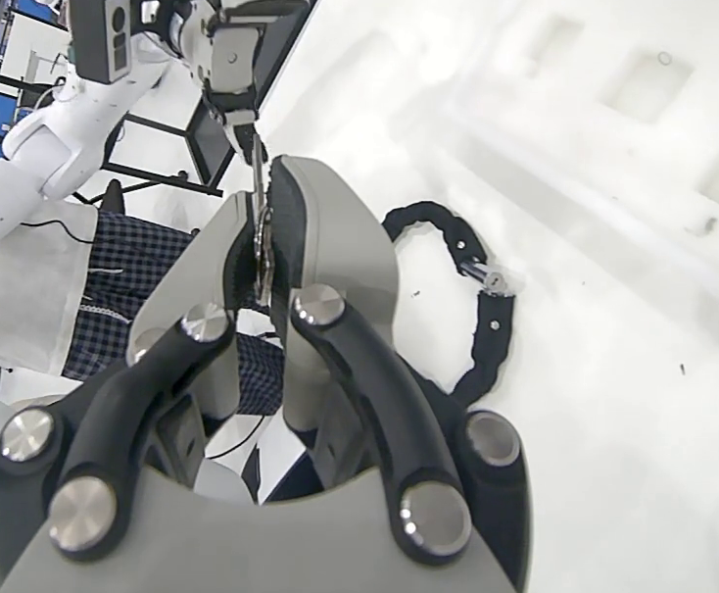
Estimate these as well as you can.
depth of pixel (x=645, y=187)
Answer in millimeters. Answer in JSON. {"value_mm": 363}
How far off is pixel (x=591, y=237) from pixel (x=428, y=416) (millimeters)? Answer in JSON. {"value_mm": 396}
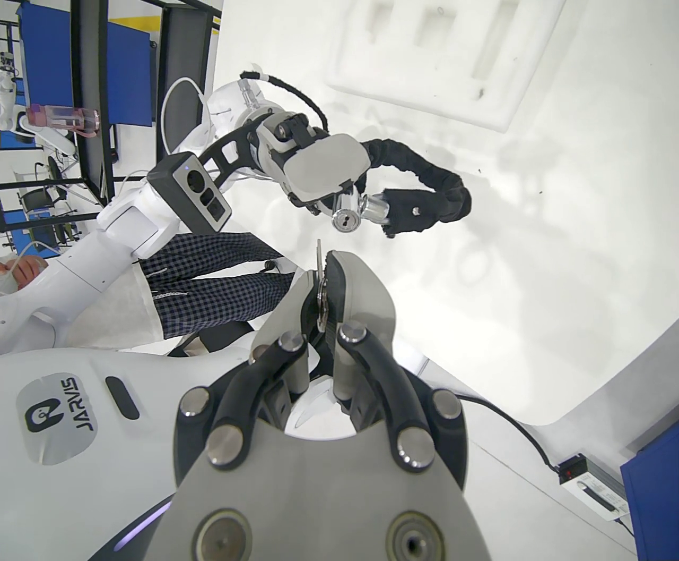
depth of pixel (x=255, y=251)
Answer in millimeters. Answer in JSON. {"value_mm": 1179}
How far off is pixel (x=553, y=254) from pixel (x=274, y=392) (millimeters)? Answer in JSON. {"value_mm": 444}
